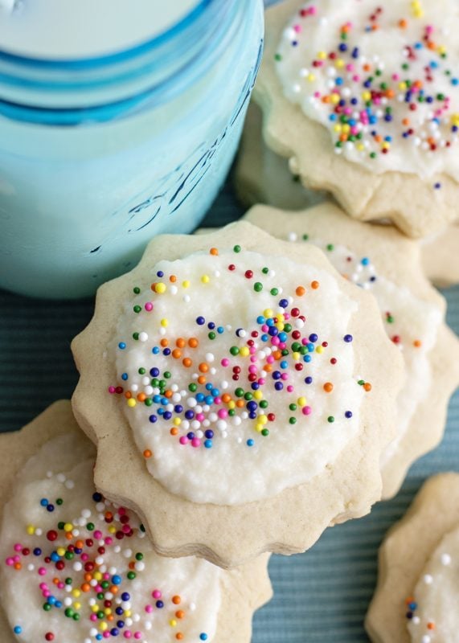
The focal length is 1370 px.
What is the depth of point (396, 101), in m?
0.32
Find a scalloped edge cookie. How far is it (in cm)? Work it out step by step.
Position in the image: (247, 518)
Edges: (81, 333), (363, 513)
Span in the image = √((363 − 81)² + (513 − 333)²) = 335 px
Real span ≈ 7.1 cm
Distance from the camera = focal length × real span ÷ span in the image = 1370 × 7.1 ÷ 335 = 29.0 cm
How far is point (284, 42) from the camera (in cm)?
32.1
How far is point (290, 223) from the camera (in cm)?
32.7
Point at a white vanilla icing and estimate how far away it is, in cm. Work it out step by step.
Position in the image: (255, 370)
Edges: (235, 502), (243, 251)
Span in the image = √((243 − 235)² + (502 − 251)²) = 251 px
Real span ≈ 5.3 cm
Distance from the camera = focal length × real span ÷ span in the image = 1370 × 5.3 ÷ 251 = 28.9 cm
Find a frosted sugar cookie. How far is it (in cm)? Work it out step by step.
Position in the image: (236, 394)
Edges: (171, 237), (301, 548)
Span in the image = √((301 − 171)² + (548 − 237)²) = 337 px
Real span ≈ 7.2 cm
Distance from the camera = focal length × real span ÷ span in the image = 1370 × 7.2 ÷ 337 = 29.3 cm
